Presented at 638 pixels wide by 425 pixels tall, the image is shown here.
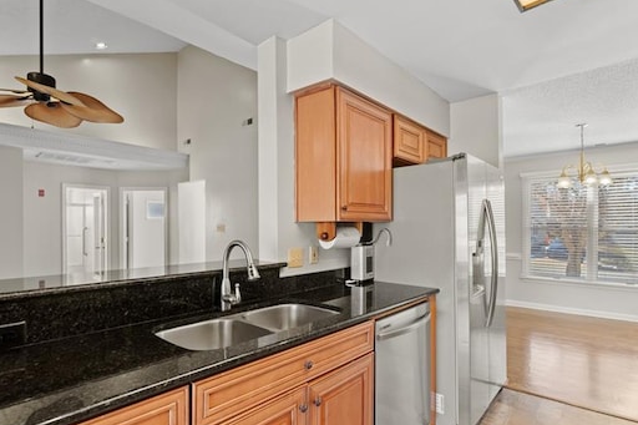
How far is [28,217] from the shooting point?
631 cm

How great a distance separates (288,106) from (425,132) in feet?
4.12

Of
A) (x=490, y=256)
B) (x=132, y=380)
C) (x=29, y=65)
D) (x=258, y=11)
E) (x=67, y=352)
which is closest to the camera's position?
(x=132, y=380)

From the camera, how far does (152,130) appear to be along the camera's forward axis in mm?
6454

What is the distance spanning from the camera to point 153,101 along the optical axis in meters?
6.53

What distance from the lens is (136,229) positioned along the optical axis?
23.1 feet

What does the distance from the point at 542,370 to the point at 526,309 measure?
2.76 metres

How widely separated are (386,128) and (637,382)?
3.02m

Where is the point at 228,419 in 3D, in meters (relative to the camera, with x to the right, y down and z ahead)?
(-0.29, 0.66, 1.15)

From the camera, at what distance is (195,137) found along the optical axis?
607cm

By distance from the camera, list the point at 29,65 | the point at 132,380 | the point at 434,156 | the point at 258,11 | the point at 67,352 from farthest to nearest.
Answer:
the point at 29,65, the point at 434,156, the point at 258,11, the point at 67,352, the point at 132,380

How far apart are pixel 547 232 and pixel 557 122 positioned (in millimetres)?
2224

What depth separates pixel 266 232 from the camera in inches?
90.1

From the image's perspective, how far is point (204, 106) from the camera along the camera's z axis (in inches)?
230

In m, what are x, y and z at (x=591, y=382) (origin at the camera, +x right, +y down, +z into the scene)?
(2.32, 1.45, 2.92)

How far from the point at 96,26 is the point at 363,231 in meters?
4.40

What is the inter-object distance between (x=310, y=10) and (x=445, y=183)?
1260mm

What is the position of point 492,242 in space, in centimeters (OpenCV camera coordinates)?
(127, 22, 258)

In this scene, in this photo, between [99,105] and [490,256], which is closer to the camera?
[490,256]

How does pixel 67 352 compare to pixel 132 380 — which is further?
pixel 67 352

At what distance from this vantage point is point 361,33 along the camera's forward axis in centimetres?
229

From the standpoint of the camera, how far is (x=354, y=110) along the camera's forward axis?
7.48ft

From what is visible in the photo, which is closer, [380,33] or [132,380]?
[132,380]
